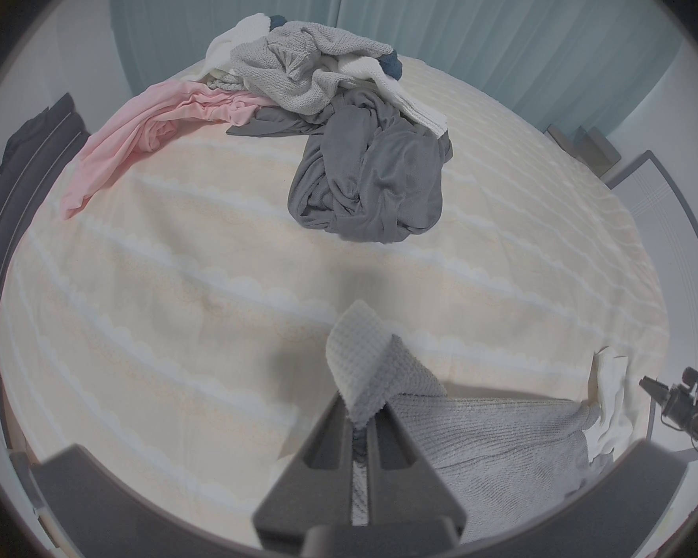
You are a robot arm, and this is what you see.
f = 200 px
Q1. Give me the depth of the spot at 203,333. Round it. Say it as you would aloud.
A1. thirteen centimetres

Q2. Give me the depth of the spot at 287,397. Round it. Say it as you would aloud.
A2. twelve centimetres

Q3. Give me the depth of the spot at 376,306. Round it. Say it as you would aloud.
A3. sixteen centimetres

Q4. Give me the depth of the spot at 332,309. Round it. Say it as you would aloud.
A4. fifteen centimetres

Q5. Give me the depth of the spot at 311,182. Round it. Say it as you would aloud.
A5. seventeen centimetres

Q6. Give me the depth of the spot at 253,174. Round it. Say it as you would aloud.
A6. nineteen centimetres

Q7. At what distance from the camera does the spot at 278,346 appear? Round it. Say it as you would aloud.
A7. thirteen centimetres

Q8. In the actual world, the spot at 376,306 is how far from the spot at 253,174? Round it. Say it as you would aloud.
A8. eighteen centimetres

